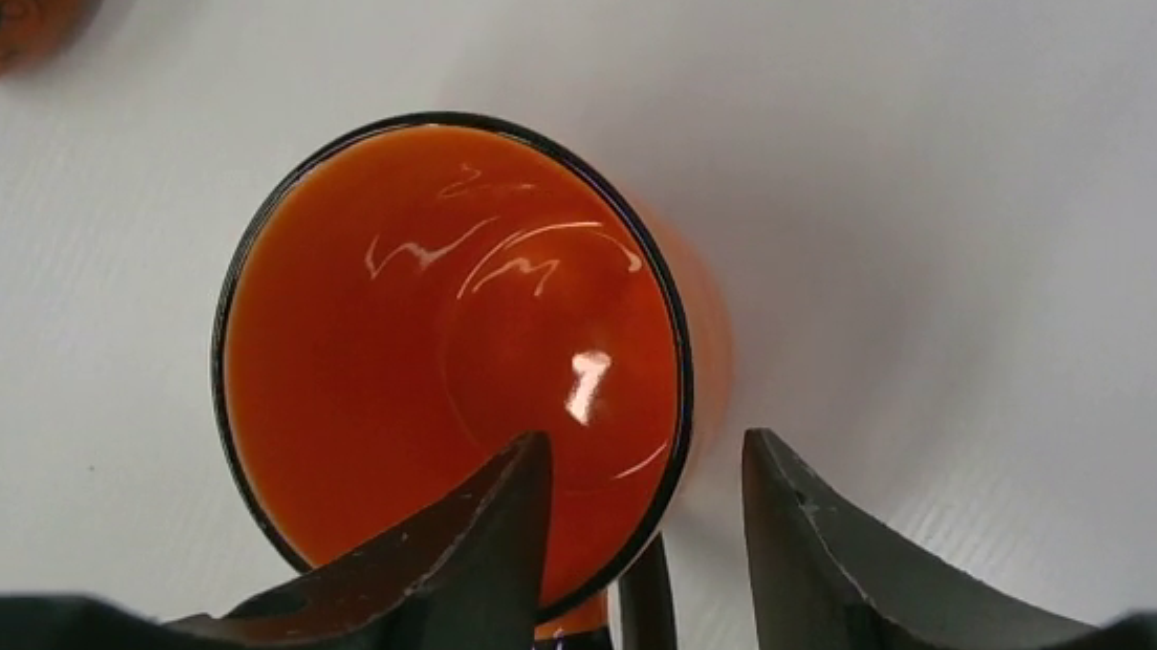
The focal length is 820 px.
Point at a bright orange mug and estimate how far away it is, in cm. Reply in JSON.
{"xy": [443, 292], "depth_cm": 20.0}
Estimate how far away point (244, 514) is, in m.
0.24
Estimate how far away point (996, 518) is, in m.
0.20
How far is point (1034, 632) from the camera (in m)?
0.07
